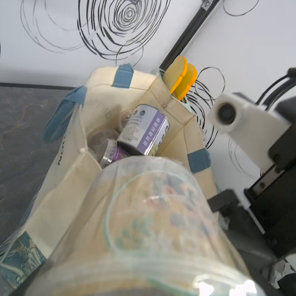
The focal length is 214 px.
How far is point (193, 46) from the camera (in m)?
0.86
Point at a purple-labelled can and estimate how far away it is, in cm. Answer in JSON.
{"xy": [144, 130], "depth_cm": 36.6}
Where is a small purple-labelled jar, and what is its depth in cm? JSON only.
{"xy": [111, 153], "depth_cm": 35.0}
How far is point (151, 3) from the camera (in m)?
0.65
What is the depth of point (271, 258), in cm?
17.4
